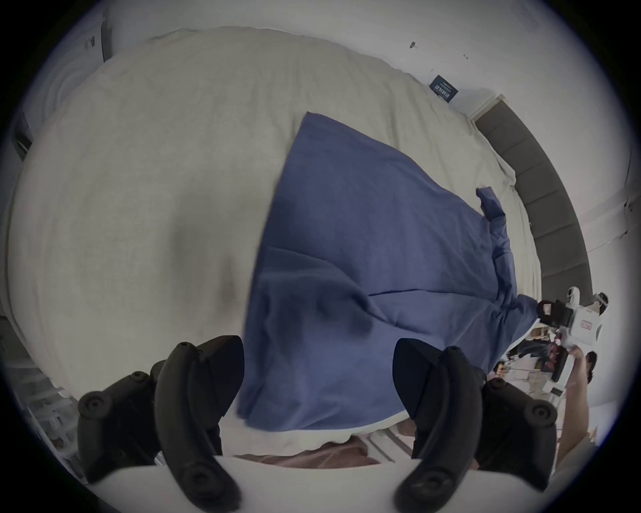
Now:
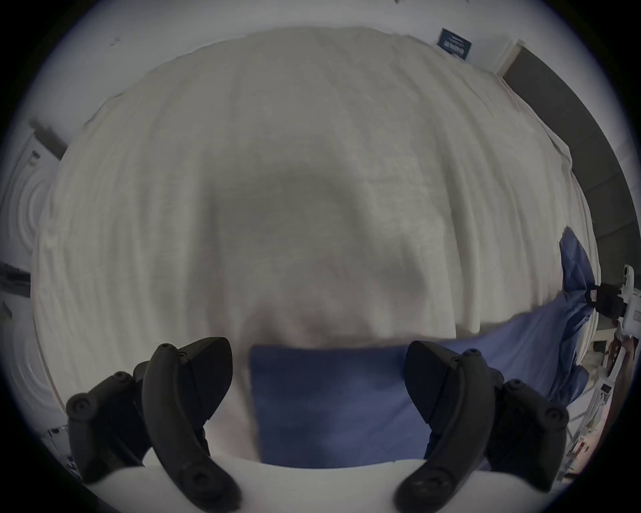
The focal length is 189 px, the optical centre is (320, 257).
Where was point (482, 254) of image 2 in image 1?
[408, 141]
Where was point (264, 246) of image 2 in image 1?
[325, 100]
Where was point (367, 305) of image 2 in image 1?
[358, 123]
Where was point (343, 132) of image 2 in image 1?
[356, 92]
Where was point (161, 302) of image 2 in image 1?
[273, 96]
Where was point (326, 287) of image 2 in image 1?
[345, 114]
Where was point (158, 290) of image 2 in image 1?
[273, 93]
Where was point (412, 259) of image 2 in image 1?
[375, 123]
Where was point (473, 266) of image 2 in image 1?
[402, 140]
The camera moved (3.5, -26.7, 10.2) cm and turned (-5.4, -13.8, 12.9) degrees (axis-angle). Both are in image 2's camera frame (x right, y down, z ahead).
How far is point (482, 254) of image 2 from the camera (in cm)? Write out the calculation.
In image 1: (408, 141)
Lens distortion: too large to triangulate
Depth ≈ 11.4 cm
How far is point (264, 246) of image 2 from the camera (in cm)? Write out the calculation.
In image 1: (325, 100)
Lens distortion: too large to triangulate
Depth ≈ 10.7 cm
